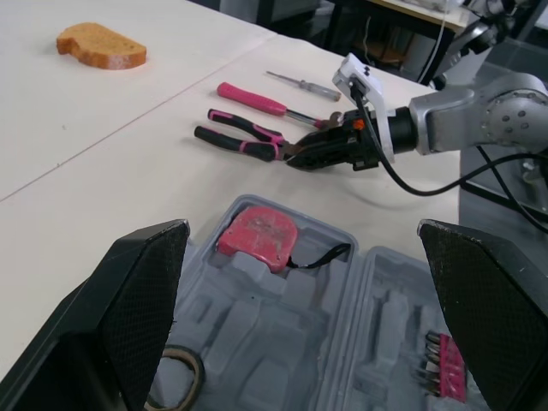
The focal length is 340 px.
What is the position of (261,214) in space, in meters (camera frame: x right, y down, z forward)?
(-0.011, 0.009, 0.301)

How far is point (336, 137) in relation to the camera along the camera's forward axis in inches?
14.17

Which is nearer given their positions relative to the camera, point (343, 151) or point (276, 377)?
point (276, 377)

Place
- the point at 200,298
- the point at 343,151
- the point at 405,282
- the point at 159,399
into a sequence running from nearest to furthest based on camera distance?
the point at 159,399, the point at 200,298, the point at 405,282, the point at 343,151

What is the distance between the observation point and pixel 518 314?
0.200 feet

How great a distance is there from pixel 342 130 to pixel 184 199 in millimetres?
180

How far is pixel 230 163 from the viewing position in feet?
1.259

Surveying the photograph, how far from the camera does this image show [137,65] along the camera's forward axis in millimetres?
506

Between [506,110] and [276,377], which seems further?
[506,110]

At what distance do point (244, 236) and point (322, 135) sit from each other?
0.518 ft

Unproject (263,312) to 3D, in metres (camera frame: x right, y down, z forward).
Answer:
(-0.008, 0.081, 0.251)

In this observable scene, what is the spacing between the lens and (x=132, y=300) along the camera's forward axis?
0.064 meters

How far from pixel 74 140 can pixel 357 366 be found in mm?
359

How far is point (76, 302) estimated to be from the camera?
0.059 meters

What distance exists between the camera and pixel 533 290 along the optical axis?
0.060m

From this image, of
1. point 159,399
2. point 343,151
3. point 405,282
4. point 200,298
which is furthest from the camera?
point 343,151

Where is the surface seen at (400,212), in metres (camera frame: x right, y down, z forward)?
(0.140, 0.010, 0.371)

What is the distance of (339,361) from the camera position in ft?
0.729

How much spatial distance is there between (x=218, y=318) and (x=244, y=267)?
44 millimetres

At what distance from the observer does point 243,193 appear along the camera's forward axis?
1.149 ft

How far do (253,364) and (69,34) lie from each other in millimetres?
512

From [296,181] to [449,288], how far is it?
297mm

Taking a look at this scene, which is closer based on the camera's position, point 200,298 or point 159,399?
point 159,399
